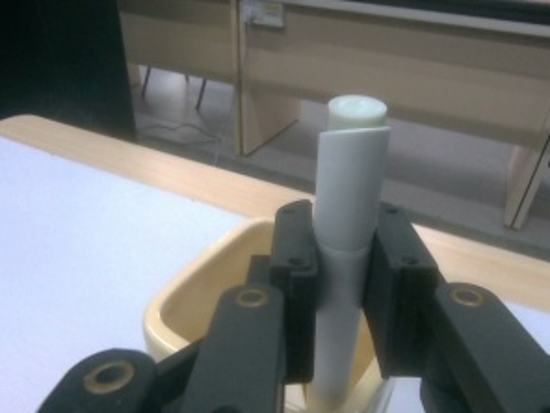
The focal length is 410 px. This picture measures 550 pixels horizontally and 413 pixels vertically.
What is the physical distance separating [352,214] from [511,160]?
2205 mm

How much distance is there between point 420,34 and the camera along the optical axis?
1.358 metres

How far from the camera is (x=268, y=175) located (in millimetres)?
1812

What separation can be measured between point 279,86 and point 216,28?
1.103 ft

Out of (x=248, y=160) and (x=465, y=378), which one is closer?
(x=465, y=378)

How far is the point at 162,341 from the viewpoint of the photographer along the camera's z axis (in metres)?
0.129

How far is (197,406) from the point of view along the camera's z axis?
49 mm

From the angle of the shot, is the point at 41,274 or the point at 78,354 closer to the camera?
the point at 78,354

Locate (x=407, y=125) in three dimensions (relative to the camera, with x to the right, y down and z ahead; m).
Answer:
(0.819, -0.497, 2.442)

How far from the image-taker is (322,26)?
1482 millimetres

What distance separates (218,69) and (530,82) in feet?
3.923

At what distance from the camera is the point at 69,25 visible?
125.4 cm

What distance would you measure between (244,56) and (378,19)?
1.847 feet

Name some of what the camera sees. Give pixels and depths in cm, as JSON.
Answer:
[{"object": "white marker", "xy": [350, 214], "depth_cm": 8.1}, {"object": "cream cup", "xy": [184, 319], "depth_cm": 15.8}]

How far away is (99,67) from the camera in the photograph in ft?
4.385

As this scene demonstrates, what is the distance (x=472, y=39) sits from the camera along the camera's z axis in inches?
51.11

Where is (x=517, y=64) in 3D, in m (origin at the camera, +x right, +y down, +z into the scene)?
(0.800, -0.469, 1.280)

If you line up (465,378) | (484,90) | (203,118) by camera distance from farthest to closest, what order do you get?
(203,118) > (484,90) > (465,378)
